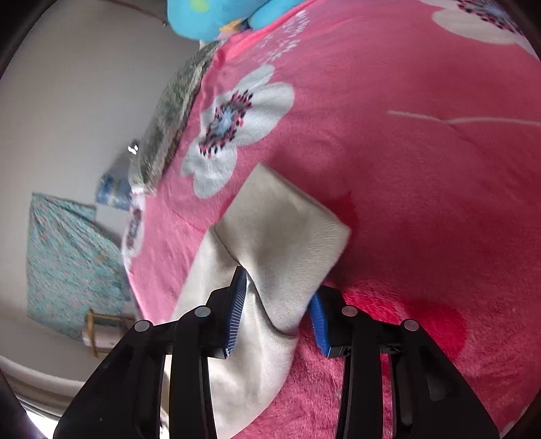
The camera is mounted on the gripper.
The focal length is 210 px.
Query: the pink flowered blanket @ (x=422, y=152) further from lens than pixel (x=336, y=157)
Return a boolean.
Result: False
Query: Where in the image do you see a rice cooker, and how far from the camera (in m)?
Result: I can't find the rice cooker in this picture.
